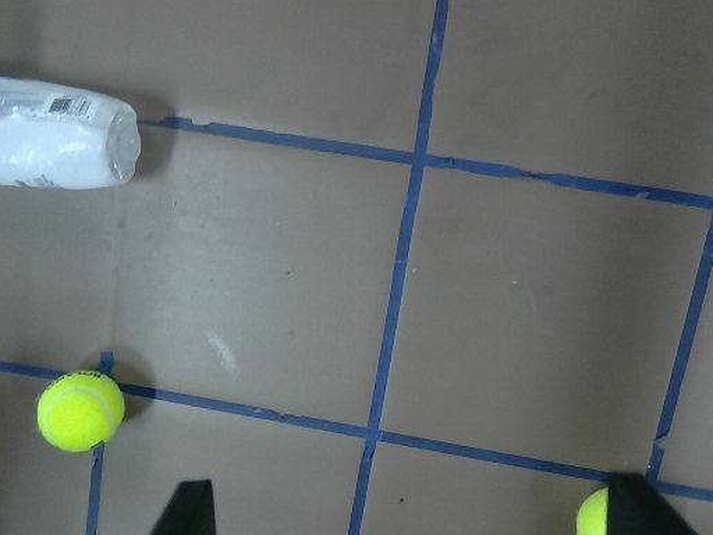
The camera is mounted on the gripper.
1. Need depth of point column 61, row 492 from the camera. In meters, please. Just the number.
0.608
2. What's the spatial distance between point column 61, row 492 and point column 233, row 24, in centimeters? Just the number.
45.2
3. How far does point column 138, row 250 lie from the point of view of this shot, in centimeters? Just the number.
55.7
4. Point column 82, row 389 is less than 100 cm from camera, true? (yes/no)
yes
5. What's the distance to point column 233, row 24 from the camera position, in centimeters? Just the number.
51.3
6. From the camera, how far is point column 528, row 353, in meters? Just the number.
0.535
